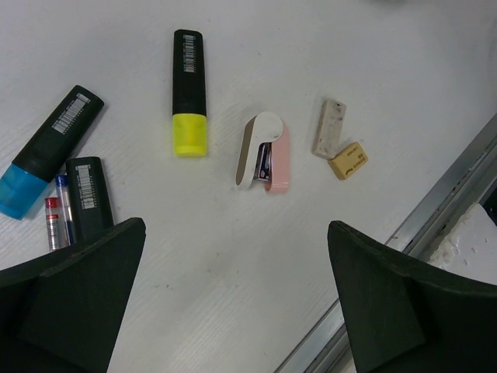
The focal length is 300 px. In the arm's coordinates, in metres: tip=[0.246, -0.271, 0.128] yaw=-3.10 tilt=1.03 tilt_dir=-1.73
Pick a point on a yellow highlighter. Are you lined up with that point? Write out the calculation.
Yellow highlighter: pixel (189, 67)
Going straight down, the gripper lands at: (200, 225)
Gap right in the picture ~ -0.014 m
Gap up in the picture ~ 0.127 m
Picture right, in the arm's axes = (cos(yaw), sin(yaw)) = (cos(-3.10), sin(-3.10)) = (-0.999, -0.042)
Picture up, in the arm's axes = (-sin(yaw), cos(yaw)) = (0.042, -0.999)
Move = gap right * picture right + gap up * picture up = -0.014 * (-0.999, -0.042) + 0.127 * (0.042, -0.999) = (0.019, -0.126) m
Goal = tip + move = (0.246, -0.271) + (0.019, -0.126) = (0.265, -0.397) m
Length of the move = sqrt(0.019**2 + (-0.126)**2) = 0.127 m
Lined up (within 0.02 m)? 0.127 >= 0.02, so no
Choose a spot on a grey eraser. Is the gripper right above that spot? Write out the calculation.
Grey eraser: pixel (327, 141)
Going straight down, the gripper lands at: (200, 225)
Gap right in the picture ~ 0.112 m
Gap up in the picture ~ 0.076 m
Picture right, in the arm's axes = (cos(yaw), sin(yaw)) = (cos(-3.10), sin(-3.10)) = (-0.999, -0.042)
Picture up, in the arm's axes = (-sin(yaw), cos(yaw)) = (0.042, -0.999)
Move = gap right * picture right + gap up * picture up = 0.112 * (-0.999, -0.042) + 0.076 * (0.042, -0.999) = (-0.109, -0.081) m
Goal = tip + move = (0.246, -0.271) + (-0.109, -0.081) = (0.137, -0.352) m
Length of the move = sqrt((-0.109)**2 + (-0.081)**2) = 0.136 m
Lined up (within 0.02 m)? 0.136 >= 0.02, so no
